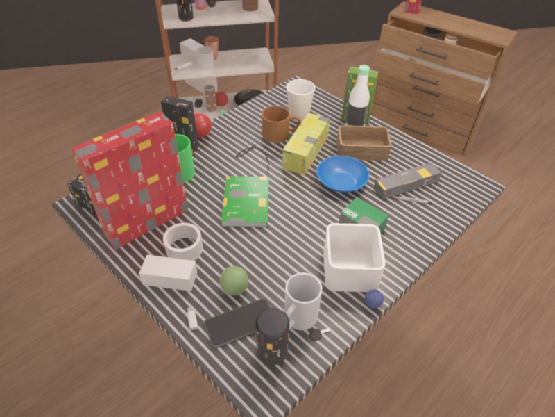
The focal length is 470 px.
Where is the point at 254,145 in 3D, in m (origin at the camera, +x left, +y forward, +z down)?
(0.071, 1.471, -0.197)

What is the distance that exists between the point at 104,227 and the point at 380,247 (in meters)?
0.667

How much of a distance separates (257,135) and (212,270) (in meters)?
0.542

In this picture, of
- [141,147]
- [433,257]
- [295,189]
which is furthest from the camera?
[295,189]

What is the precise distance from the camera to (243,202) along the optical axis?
127.3 cm

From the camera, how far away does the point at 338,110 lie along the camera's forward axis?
161.4 centimetres

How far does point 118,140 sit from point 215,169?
41.0 cm

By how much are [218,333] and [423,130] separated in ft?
6.786

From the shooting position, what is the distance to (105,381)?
1728mm

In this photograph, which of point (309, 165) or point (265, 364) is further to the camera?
point (309, 165)

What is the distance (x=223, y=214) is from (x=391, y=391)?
0.987 meters

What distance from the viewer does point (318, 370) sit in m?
0.966

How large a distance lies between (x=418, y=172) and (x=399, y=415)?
2.932 feet

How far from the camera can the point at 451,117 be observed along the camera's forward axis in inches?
100.19

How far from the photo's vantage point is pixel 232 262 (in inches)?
45.49

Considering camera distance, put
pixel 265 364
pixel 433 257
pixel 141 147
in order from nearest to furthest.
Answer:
pixel 265 364 → pixel 141 147 → pixel 433 257

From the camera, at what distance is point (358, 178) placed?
136.0cm

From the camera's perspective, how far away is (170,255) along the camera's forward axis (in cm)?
114.1

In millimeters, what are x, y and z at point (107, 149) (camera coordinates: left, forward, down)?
(362, 995, -126)

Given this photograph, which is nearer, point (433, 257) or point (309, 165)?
point (433, 257)

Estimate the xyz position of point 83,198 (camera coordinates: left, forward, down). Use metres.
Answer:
(0.510, 1.232, -0.026)

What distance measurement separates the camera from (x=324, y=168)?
1.373 meters
